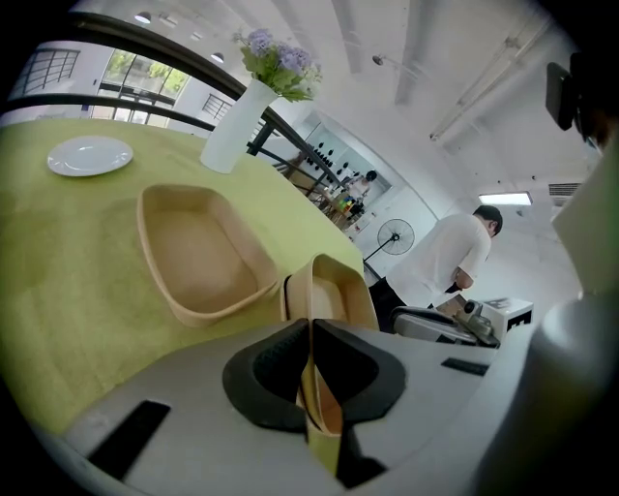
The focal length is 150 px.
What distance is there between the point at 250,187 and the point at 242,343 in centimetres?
39.7

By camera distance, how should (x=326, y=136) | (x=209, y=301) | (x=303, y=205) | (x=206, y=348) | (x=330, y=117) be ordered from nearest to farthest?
(x=206, y=348), (x=209, y=301), (x=303, y=205), (x=330, y=117), (x=326, y=136)

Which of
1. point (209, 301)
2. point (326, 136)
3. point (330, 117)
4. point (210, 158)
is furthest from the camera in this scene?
point (326, 136)

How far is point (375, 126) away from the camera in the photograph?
2757 mm

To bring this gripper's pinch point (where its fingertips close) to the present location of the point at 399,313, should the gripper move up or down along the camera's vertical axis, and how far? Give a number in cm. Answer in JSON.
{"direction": "down", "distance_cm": 2.7}

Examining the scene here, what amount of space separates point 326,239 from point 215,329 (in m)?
0.433

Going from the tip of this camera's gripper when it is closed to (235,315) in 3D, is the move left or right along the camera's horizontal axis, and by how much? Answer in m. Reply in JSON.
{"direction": "left", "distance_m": 0.086}

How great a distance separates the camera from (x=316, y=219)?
0.604 m

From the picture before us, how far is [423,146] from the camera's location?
2481 mm

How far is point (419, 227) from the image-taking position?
9.770ft

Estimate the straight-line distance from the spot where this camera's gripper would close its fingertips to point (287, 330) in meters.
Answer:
0.033

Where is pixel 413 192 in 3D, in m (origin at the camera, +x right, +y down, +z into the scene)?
(2.438, -1.260, 2.935)

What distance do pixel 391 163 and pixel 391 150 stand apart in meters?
0.309

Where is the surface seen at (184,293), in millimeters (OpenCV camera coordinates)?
(-122, 46, 111)

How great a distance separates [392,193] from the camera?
124.77 inches

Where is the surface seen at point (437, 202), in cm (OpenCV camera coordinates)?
(293.3, -98.0, 267.5)

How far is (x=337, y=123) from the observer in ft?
10.134

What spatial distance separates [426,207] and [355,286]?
3879mm

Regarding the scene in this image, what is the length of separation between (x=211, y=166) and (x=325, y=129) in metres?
5.383

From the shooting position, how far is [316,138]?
4312 millimetres

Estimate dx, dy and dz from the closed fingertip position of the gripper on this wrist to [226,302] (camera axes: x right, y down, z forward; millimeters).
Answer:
(-97, 7, 26)

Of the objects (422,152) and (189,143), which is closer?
(189,143)

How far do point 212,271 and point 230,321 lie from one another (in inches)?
2.34

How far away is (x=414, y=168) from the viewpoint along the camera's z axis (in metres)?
2.695

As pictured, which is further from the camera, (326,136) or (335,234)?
(326,136)

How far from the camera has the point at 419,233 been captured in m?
2.990

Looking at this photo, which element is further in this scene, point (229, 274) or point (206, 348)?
point (229, 274)
